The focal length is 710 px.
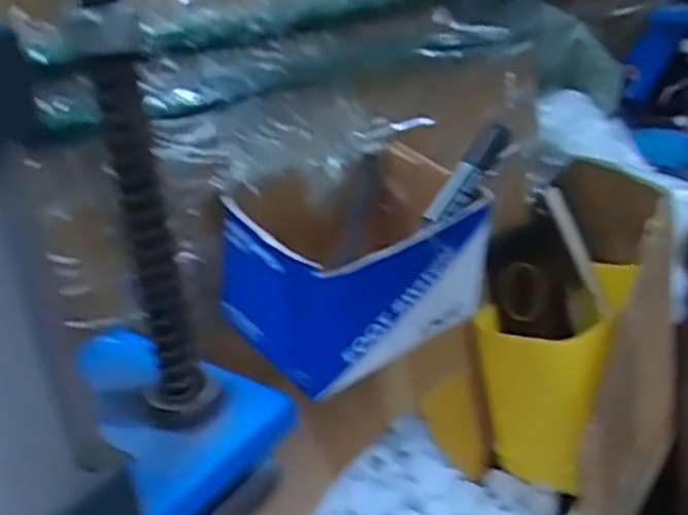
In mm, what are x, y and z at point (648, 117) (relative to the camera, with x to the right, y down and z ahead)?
(504, -231, 1171)

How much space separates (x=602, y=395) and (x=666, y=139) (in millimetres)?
791

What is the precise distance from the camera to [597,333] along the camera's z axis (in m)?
0.469

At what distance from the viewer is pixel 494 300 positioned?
0.538m

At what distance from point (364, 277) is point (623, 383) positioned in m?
0.260

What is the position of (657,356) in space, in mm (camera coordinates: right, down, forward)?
(216, 68, 487)

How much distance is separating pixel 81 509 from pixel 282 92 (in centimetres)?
23.0

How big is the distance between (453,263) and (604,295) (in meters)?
0.272

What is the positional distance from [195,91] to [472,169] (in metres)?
0.142

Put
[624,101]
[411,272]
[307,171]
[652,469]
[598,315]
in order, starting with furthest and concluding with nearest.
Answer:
[624,101]
[598,315]
[652,469]
[307,171]
[411,272]

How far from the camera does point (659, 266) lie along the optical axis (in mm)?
477

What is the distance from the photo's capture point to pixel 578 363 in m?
0.477

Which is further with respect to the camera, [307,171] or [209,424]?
[307,171]

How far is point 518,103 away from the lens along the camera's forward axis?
54.1 centimetres

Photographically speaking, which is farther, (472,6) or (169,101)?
(472,6)

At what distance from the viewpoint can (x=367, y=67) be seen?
42.9cm

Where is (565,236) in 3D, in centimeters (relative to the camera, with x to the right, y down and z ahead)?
(18.0, -1.7, 57.3)

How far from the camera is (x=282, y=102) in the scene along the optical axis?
1.241ft

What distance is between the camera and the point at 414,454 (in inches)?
20.97

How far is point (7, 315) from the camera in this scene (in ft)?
0.675

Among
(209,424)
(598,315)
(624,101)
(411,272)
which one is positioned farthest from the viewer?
(624,101)

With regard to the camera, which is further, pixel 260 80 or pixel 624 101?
pixel 624 101

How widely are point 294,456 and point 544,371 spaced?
0.180 m
